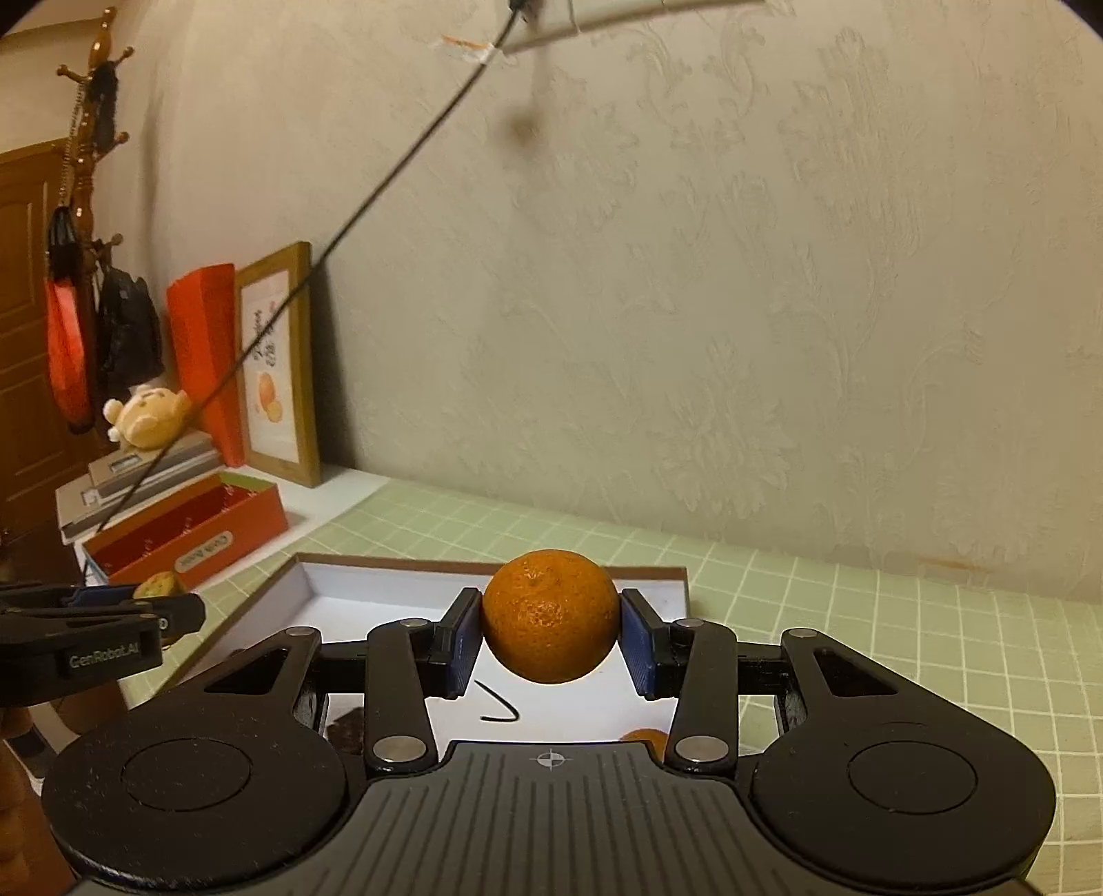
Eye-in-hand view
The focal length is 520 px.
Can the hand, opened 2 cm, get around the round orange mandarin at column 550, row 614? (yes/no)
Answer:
No.
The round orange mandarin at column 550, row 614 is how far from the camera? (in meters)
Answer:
0.115 m.
